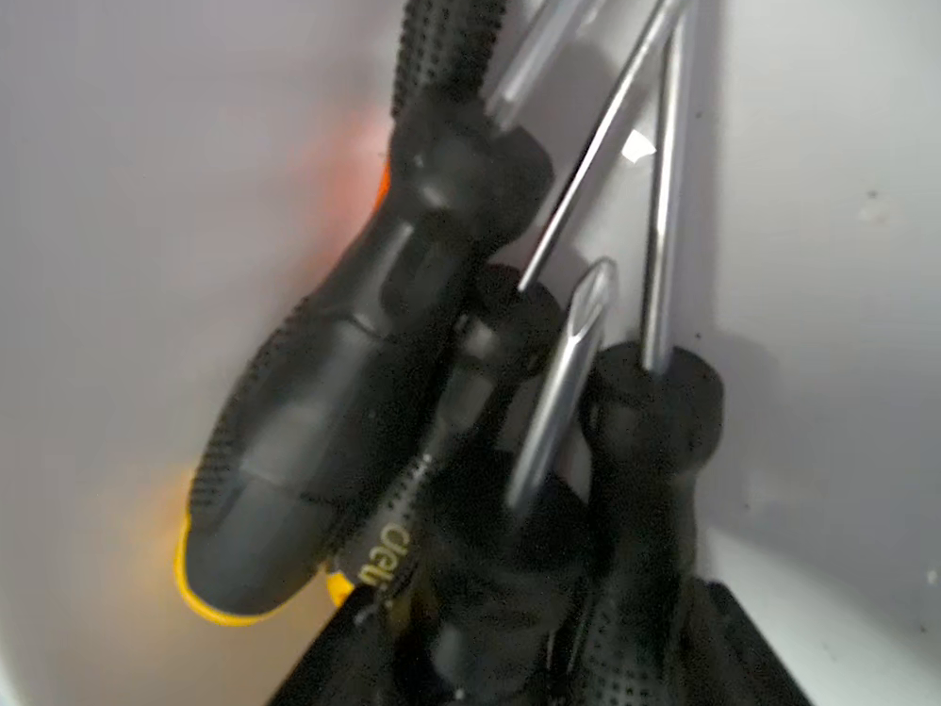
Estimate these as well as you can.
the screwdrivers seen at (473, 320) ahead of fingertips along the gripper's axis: 15 millimeters
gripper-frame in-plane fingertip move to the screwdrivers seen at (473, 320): Left 9 millimeters, up 41 millimeters
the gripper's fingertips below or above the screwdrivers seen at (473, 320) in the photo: Below
